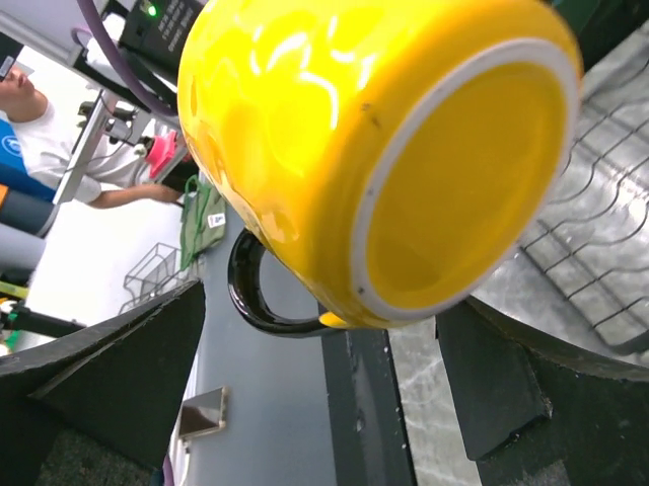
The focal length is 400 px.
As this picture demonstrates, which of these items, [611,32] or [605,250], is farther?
[611,32]

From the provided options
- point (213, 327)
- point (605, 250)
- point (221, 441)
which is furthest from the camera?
point (213, 327)

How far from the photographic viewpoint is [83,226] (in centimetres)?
218.1

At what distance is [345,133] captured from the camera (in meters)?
0.065

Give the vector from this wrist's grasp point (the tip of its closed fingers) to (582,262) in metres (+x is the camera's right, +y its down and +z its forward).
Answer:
(0.268, 0.004, 0.265)

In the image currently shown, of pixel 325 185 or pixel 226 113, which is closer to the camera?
pixel 325 185

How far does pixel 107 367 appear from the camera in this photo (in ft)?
0.278

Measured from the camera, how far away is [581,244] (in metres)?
0.422

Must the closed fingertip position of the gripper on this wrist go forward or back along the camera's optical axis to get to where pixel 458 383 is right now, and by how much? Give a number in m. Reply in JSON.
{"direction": "back", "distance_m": 0.028}

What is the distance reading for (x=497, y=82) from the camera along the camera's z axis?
0.070m

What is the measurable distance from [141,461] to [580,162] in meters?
0.511

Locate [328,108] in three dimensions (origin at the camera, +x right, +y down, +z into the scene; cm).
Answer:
(-0.1, -2.3, 6.8)

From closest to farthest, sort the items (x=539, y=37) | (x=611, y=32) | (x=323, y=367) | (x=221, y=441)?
(x=539, y=37)
(x=611, y=32)
(x=323, y=367)
(x=221, y=441)

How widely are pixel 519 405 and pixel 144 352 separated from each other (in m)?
0.089

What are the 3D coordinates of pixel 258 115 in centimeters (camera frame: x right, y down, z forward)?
(-1.6, -2.6, 8.4)

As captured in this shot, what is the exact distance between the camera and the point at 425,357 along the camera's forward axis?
1.656 ft

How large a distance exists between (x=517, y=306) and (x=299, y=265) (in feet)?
1.417

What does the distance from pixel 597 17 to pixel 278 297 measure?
620mm

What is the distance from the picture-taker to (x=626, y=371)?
0.069m

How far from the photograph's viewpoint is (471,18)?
62 mm

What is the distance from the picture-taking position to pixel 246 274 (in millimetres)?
156

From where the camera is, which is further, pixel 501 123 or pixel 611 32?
pixel 611 32

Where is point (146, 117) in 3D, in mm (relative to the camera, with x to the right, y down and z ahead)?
(-471, -314, 1006)

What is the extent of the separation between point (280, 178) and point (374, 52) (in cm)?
2.9

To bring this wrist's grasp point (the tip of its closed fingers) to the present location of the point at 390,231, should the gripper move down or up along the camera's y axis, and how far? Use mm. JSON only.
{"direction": "up", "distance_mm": 20}

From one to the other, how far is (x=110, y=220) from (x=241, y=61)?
2524mm

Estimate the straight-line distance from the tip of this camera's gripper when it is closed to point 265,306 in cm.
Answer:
2.1
